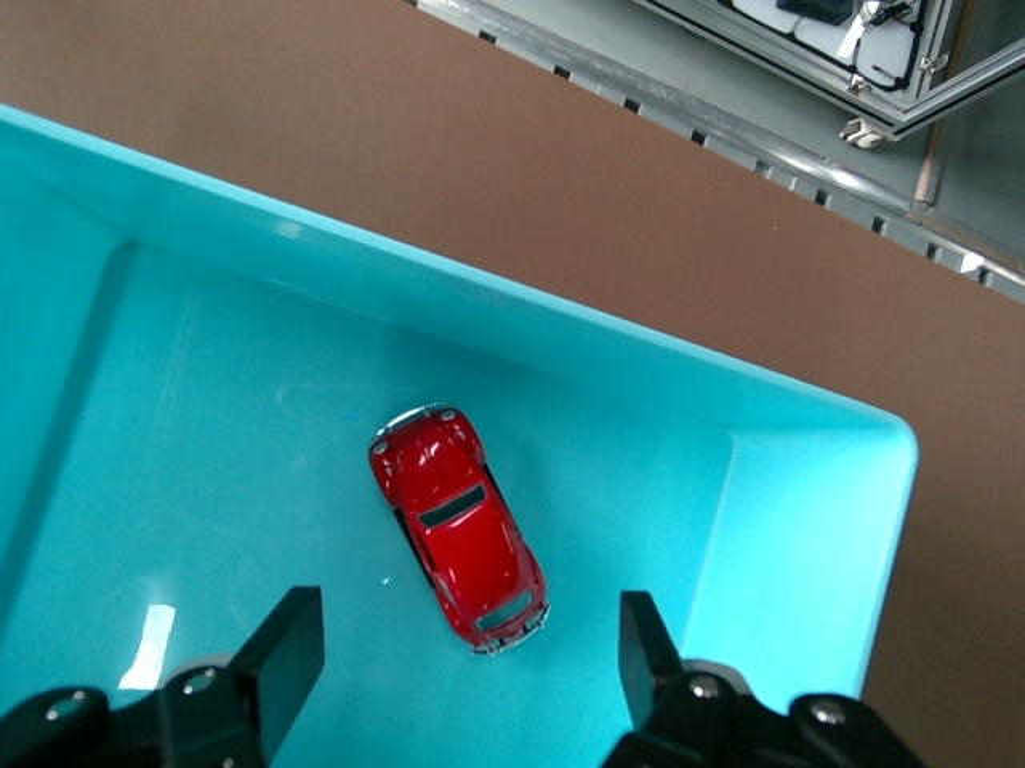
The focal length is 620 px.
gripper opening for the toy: 0.043 m
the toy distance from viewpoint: 0.251 m
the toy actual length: 0.111 m
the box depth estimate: 0.259 m
